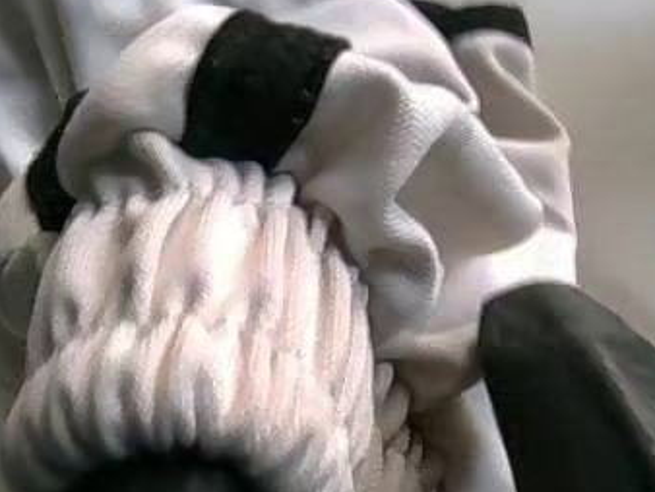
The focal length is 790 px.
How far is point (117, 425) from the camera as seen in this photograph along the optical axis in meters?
0.059

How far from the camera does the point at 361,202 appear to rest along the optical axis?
92 millimetres

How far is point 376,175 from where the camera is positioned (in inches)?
3.60

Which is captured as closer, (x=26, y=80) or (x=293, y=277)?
(x=293, y=277)

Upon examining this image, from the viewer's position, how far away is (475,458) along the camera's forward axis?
4.17 inches

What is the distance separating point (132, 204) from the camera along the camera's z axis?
8.2cm

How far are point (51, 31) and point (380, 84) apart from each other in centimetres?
22.1

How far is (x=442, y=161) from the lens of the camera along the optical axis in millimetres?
100

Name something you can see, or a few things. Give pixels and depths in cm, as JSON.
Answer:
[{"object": "white garment", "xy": [249, 258], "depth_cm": 8.0}]

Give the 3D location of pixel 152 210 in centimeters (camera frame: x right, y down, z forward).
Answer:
(-1.8, -0.4, 8.0)

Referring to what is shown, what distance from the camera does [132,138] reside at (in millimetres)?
86

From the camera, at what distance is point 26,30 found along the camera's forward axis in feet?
0.937

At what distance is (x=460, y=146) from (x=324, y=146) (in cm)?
1.9

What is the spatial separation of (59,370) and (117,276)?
0.042ft

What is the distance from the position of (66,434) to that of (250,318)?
21mm

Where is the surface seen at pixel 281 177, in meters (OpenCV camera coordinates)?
(-0.005, -0.008, 0.092)

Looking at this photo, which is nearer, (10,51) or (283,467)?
(283,467)

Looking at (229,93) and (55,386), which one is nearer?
(55,386)
